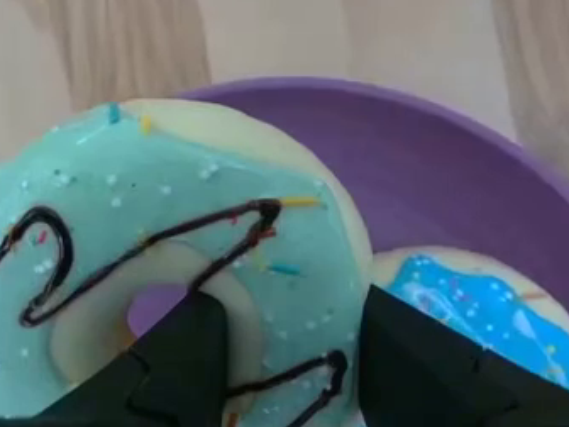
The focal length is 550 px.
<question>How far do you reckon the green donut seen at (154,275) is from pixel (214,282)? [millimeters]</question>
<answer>10 millimeters</answer>
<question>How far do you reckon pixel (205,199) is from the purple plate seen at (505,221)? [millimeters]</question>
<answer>97 millimeters</answer>
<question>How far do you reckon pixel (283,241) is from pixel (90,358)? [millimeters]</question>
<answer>39 millimeters</answer>
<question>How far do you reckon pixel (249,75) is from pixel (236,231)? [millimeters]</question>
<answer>91 millimeters</answer>
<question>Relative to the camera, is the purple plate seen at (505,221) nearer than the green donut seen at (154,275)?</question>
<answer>No</answer>
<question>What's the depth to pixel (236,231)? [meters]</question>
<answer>0.088 meters</answer>
